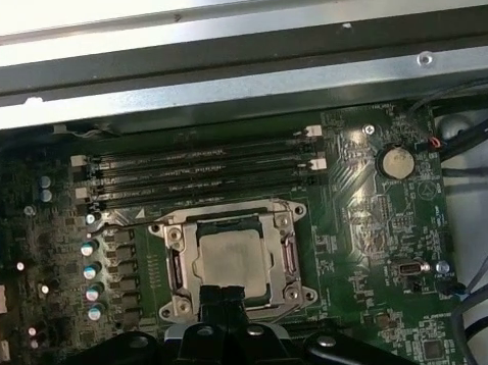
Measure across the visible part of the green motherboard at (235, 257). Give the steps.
Actual size ≈ 28.2 cm
Endpoints: (3, 280), (450, 237)
Apparent size = √((450 − 3)² + (280 − 237)²) = 449 px
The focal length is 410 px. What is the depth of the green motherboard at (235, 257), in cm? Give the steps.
Depth = focal length × actual size / apparent size = 410 × 28.2 / 449 = 25.8 cm
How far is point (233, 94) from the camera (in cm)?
11.8
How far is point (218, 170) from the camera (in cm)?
26.4
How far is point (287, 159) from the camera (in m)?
0.262
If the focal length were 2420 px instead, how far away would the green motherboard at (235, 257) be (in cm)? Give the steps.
Depth = focal length × actual size / apparent size = 2420 × 28.2 / 449 = 152.0 cm
